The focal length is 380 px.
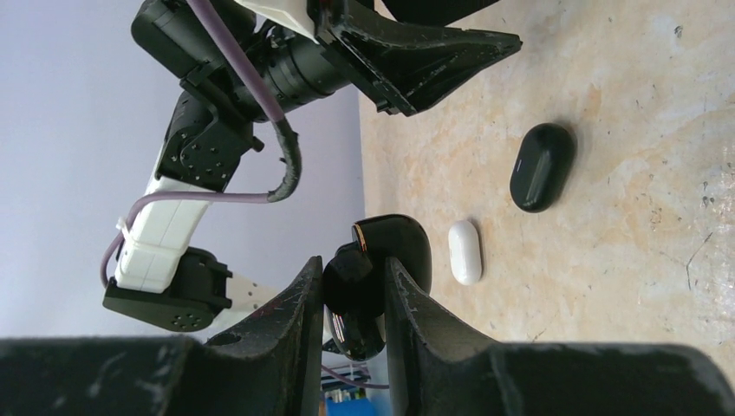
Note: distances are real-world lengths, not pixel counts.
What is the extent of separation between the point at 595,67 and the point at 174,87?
33.23 inches

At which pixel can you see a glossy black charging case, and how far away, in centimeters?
[381,247], 14.8 centimeters

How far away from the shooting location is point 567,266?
0.877 ft

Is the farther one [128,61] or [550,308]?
[128,61]

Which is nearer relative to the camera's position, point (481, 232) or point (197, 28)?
point (197, 28)

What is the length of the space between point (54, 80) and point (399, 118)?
73.8 centimetres

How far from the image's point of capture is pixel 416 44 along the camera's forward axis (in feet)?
0.718

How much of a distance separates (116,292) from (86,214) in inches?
21.76

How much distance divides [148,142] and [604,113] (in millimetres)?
878

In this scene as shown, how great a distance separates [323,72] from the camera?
0.256m

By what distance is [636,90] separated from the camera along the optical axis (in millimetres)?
205

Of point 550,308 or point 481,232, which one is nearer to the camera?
point 550,308

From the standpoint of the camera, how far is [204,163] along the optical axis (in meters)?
0.305

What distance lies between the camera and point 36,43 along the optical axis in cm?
76.2

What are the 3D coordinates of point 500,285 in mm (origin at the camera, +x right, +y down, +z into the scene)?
(126, 71, 354)

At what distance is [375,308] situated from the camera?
5.46 inches

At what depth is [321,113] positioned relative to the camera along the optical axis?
89.9cm

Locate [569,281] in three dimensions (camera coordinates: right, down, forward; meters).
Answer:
(0.144, 0.050, 0.266)
